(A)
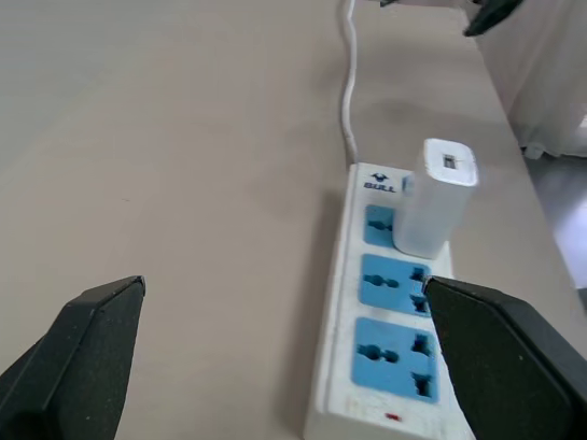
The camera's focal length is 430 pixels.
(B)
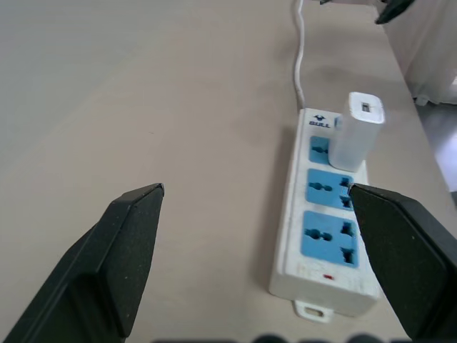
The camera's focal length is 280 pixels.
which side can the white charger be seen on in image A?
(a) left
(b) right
b
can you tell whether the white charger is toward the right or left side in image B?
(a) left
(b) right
b
